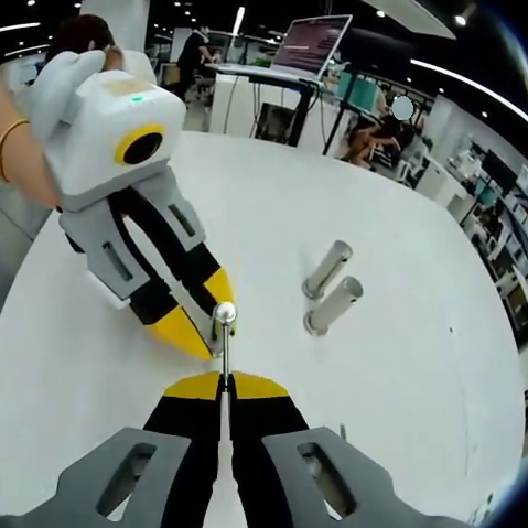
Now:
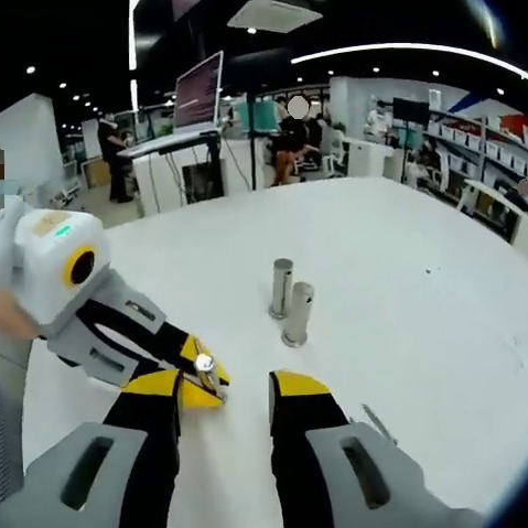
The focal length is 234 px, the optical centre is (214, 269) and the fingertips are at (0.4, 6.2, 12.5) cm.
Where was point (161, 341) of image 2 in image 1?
[189, 261]
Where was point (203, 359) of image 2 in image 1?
[227, 308]
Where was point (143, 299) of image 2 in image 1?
[189, 209]
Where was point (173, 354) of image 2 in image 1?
[195, 280]
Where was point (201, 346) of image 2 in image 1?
[228, 287]
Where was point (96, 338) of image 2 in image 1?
[117, 232]
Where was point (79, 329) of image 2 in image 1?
[104, 214]
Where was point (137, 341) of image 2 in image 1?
[162, 251]
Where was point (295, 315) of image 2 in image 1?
[329, 304]
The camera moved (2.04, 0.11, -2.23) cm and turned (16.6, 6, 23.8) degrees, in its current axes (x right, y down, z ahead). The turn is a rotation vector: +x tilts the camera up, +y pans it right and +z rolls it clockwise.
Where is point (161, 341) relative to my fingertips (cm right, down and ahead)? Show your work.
In image 1: (189, 261)
Lens distortion: too large to triangulate
Depth by eye ≈ 16.3 cm
Right of the camera ≈ -3.9 cm
Down from the camera ≈ 5.3 cm
Offset = (right, down, depth) − fingertips = (-3.9, 5.3, 16.3) − (0.4, 6.2, 12.5) = (-4.3, -0.9, 3.8) cm
If I closed now, would that point be between the fingertips? no
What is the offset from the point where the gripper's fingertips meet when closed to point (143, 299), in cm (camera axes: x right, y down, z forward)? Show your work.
In image 1: (189, 209)
Lens distortion: too large to triangulate
Depth by eye ≈ 17.8 cm
Right of the camera ≈ -5.6 cm
Down from the camera ≈ 2.4 cm
Offset = (right, down, depth) − fingertips = (-5.6, 2.4, 17.8) − (0.4, 6.2, 12.5) = (-6.0, -3.8, 5.3) cm
If I closed now, would that point be between the fingertips? no
